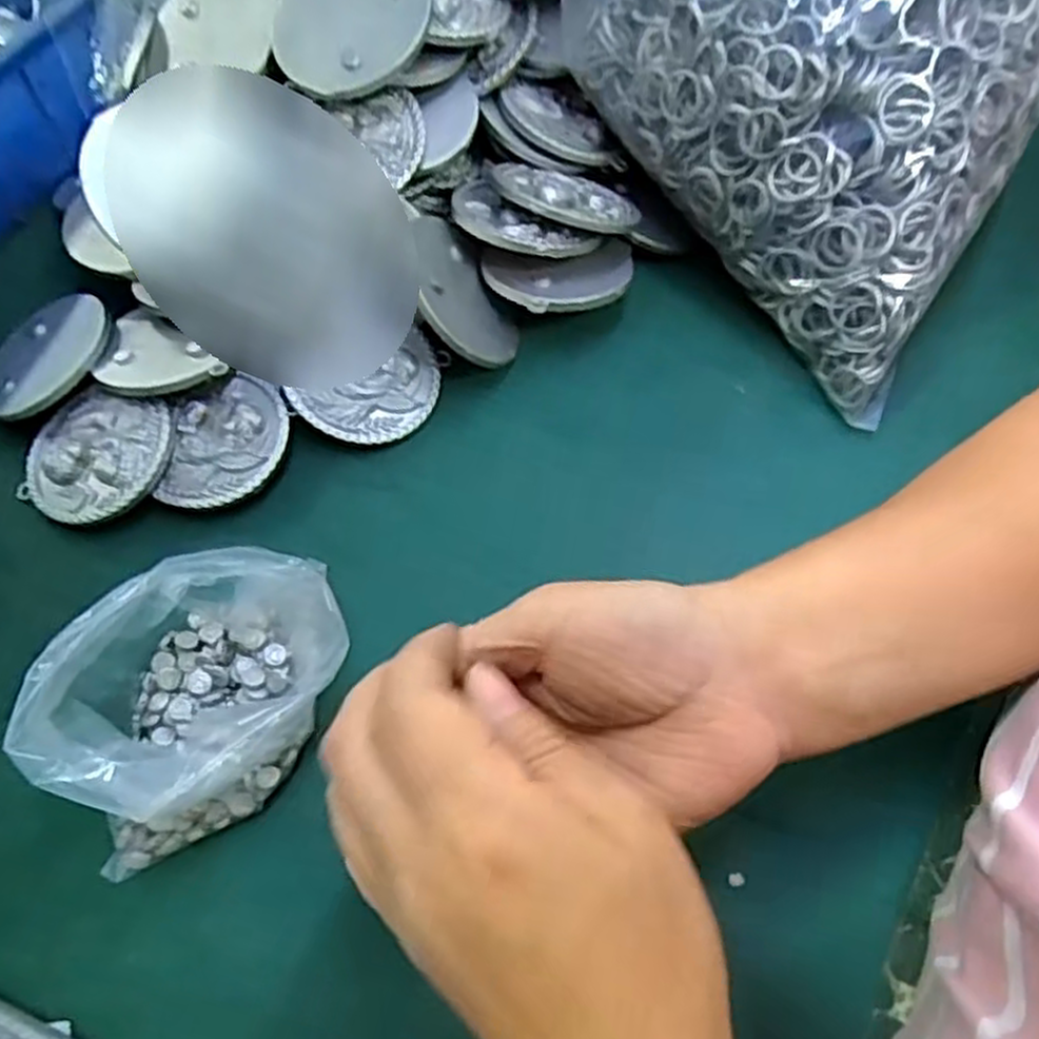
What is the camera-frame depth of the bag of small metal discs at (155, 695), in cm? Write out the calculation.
Edge pixels: (47, 794), (323, 566)
Physical span across the line of sight ~ 13.2 cm
Span in the image = sqrt((323 - 47)**2 + (794 - 566)**2) = 358 px
Focal length ~ 830 px
Depth = focal length * physical span / span in the image = 830 * 13.2 / 358 = 30.6 cm
